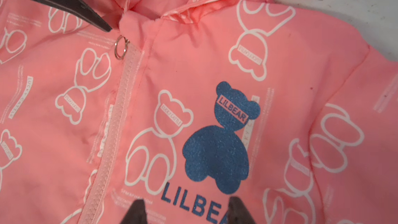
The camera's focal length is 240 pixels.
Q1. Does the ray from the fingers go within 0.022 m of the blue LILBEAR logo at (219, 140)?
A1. No

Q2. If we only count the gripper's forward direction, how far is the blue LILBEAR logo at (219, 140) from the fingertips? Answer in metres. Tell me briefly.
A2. Approx. 0.074 m.

